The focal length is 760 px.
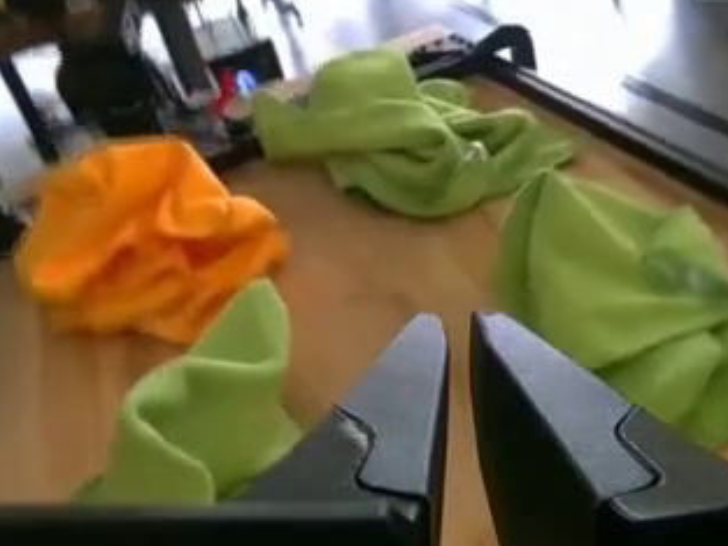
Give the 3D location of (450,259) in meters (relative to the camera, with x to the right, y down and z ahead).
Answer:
(0.064, -0.011, 0.557)

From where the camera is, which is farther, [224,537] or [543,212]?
[543,212]

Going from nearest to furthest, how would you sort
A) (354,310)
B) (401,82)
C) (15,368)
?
(354,310)
(15,368)
(401,82)

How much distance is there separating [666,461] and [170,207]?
0.543m

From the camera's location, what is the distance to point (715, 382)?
1.261ft

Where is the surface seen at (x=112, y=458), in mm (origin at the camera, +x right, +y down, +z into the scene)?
(-102, 75, 317)

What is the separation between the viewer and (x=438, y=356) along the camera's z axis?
9.0cm

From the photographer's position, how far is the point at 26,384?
0.564m

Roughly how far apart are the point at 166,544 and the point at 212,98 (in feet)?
2.652

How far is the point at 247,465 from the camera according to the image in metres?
0.399

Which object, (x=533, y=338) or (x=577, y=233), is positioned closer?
(x=533, y=338)

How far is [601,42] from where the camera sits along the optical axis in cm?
290.0

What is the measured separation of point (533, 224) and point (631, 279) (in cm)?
6.6

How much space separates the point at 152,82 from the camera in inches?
27.82

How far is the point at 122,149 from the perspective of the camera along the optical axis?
1.945 ft

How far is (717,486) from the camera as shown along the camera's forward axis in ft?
0.199

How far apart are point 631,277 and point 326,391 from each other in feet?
0.650

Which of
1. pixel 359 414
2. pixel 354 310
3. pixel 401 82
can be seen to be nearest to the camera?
pixel 359 414

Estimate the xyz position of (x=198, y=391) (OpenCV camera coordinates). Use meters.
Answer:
(-0.076, 0.055, 0.359)

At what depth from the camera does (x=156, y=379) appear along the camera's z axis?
33.7cm

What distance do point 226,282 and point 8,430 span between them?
17.6 cm

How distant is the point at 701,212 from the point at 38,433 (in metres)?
0.481

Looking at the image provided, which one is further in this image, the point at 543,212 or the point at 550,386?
the point at 543,212
